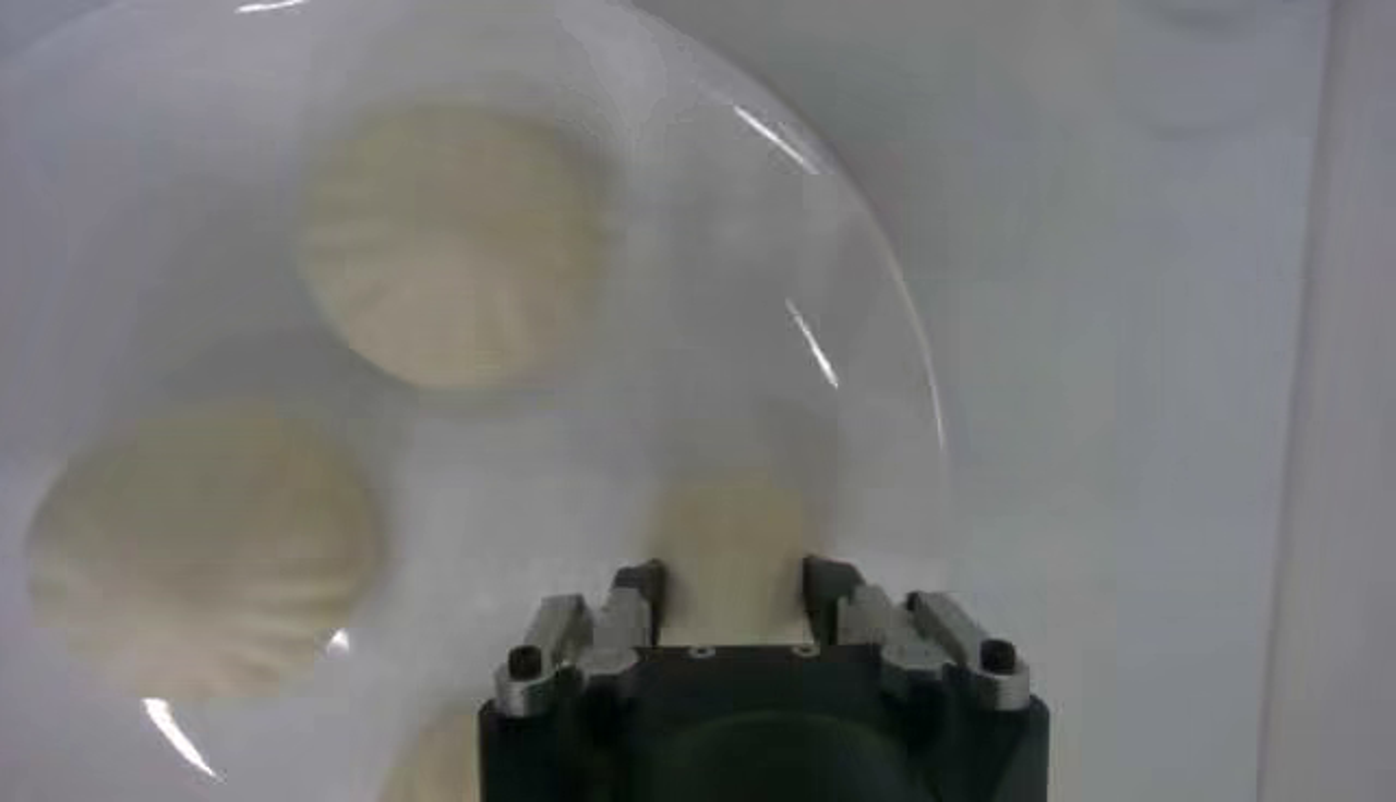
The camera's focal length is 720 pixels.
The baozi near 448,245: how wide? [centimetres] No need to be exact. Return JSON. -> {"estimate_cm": 9}
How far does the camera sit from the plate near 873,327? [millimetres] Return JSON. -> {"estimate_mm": 241}
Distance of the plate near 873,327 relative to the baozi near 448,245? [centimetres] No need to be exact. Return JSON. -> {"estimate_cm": 14}
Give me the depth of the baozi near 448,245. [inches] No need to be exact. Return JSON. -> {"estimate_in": 8}
